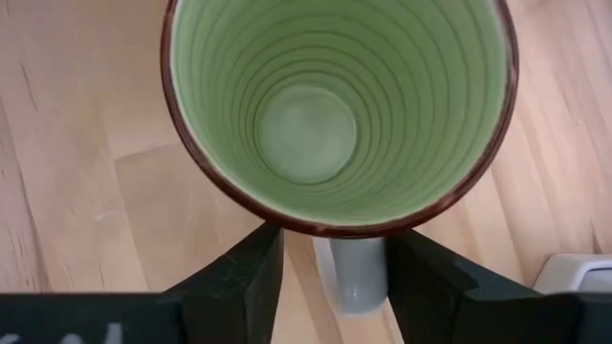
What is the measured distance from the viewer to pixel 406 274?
0.081 m

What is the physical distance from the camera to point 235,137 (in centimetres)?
11.7

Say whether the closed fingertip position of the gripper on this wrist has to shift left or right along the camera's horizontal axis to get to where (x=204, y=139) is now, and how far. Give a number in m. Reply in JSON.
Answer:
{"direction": "left", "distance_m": 0.032}

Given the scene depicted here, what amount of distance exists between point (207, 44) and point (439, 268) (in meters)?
0.081

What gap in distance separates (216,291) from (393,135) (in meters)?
0.088

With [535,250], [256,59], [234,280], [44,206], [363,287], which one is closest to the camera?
[234,280]

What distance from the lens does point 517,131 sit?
7.42 inches

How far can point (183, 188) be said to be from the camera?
0.167 metres

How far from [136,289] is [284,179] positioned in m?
0.097

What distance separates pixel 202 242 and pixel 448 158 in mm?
131

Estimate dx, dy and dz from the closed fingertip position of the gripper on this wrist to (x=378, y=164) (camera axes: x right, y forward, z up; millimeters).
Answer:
(19, 14, 22)

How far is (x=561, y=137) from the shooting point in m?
0.191

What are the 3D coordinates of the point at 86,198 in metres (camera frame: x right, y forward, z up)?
(-0.114, 0.162, -0.013)

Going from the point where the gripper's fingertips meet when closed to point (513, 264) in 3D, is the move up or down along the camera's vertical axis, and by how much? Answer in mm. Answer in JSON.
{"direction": "down", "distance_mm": 35}

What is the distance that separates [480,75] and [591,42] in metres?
0.193

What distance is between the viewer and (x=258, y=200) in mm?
63

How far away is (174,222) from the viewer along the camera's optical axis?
0.165 m

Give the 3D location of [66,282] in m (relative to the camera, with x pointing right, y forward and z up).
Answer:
(-0.122, 0.158, -0.056)

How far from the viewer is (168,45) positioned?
6.8 centimetres

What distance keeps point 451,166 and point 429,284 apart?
0.029 meters

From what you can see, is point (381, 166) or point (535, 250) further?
point (535, 250)

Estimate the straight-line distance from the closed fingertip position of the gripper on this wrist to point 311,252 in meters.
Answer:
0.066

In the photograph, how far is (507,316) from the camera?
0.047m

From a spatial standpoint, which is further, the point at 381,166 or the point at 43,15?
the point at 43,15

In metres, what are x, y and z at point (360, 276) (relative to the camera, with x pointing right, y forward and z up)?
(0.017, 0.093, -0.031)

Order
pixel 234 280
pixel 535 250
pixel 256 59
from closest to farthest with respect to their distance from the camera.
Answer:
1. pixel 234 280
2. pixel 256 59
3. pixel 535 250
